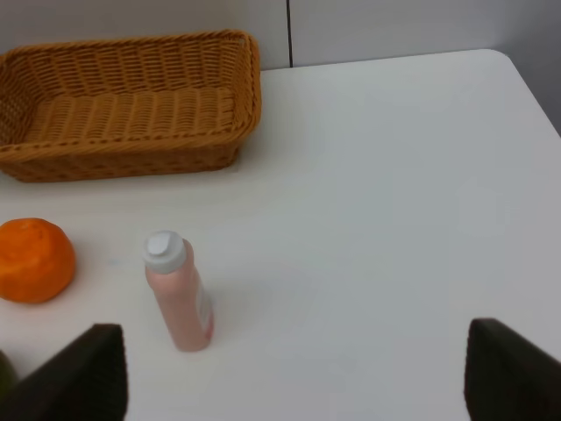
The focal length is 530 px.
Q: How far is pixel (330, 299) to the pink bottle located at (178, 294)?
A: Around 142mm
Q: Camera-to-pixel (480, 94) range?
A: Around 631mm
